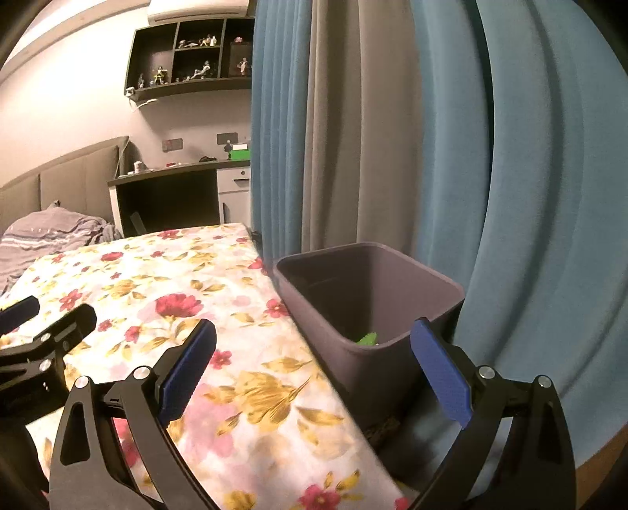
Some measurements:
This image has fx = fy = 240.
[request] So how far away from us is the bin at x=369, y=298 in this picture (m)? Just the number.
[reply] 0.512
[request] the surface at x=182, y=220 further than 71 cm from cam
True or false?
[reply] true
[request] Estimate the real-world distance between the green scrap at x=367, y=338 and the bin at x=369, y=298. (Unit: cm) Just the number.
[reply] 10.1
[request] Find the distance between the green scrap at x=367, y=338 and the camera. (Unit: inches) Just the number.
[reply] 17.2
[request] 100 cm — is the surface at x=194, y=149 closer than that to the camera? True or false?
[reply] false
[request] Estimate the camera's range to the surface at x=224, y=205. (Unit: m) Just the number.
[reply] 1.416
